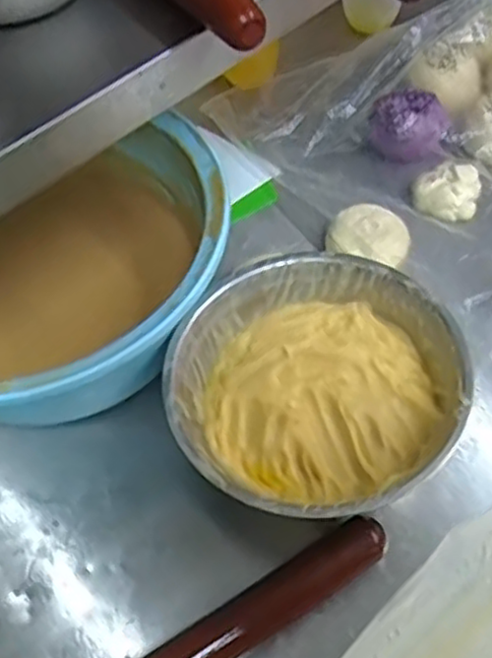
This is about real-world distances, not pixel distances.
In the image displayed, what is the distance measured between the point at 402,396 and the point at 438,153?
32.3 centimetres

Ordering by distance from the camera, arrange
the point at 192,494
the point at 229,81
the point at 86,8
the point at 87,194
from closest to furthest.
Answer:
the point at 86,8 → the point at 192,494 → the point at 87,194 → the point at 229,81

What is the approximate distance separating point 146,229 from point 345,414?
285 millimetres

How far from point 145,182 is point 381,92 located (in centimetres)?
32.3

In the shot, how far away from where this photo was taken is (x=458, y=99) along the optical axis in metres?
0.87

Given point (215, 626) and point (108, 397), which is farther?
point (108, 397)

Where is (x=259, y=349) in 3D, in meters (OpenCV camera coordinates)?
(0.012, 0.019, 0.660)

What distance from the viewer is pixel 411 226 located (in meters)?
0.76

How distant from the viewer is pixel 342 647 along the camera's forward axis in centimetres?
53.4

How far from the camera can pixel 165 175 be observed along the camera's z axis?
77.0cm

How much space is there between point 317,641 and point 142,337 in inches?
10.74

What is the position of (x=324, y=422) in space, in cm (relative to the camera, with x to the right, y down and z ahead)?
(6.8, 8.1, 61.9)

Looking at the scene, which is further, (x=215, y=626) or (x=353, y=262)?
(x=353, y=262)

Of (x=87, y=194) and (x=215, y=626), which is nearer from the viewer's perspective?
(x=215, y=626)

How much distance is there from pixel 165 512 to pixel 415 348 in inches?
10.55

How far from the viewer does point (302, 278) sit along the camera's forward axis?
0.68 meters

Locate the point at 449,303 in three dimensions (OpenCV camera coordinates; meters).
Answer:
(0.194, -0.024, 0.679)

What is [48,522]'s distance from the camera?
0.62m

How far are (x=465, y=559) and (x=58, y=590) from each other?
1.101 feet

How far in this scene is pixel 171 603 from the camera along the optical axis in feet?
1.93

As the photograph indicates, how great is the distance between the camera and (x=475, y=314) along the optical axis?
26.17 inches

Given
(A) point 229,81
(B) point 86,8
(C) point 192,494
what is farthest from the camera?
(A) point 229,81

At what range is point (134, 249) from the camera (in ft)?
2.41
